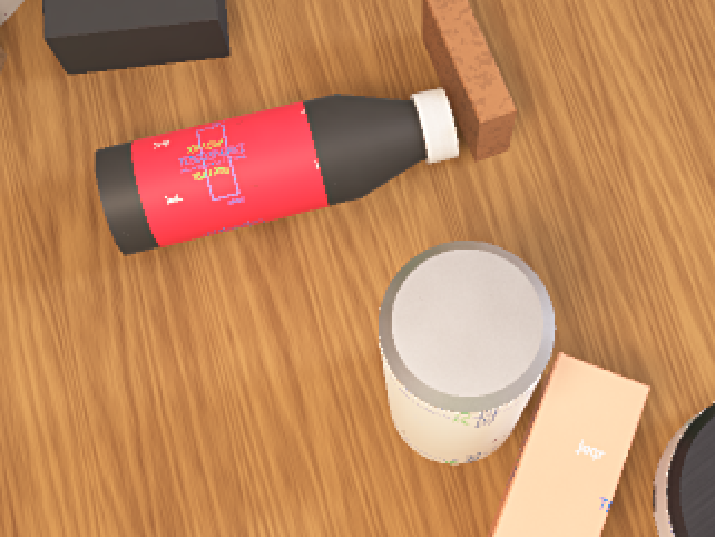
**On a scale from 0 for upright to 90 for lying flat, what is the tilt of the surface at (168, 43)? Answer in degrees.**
About 0 degrees.

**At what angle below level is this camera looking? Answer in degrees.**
About 73 degrees.

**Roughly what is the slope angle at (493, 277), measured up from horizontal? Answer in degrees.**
About 0 degrees.

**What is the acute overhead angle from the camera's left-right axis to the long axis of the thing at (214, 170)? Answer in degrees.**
About 14 degrees.

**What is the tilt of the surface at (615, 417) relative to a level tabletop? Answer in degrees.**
About 0 degrees.

